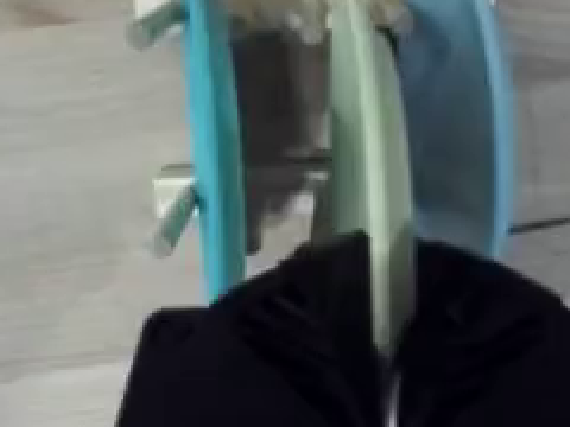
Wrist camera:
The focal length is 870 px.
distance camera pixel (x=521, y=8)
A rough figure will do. Depth: 314 millimetres.
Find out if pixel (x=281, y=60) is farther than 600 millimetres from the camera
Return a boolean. False
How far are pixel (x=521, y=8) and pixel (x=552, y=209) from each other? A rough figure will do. I get 82 millimetres.
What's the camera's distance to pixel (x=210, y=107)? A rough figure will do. About 225 millimetres from the camera.
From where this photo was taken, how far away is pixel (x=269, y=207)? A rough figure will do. Roughly 344 millimetres from the viewpoint.
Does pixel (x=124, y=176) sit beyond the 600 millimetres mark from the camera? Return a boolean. False
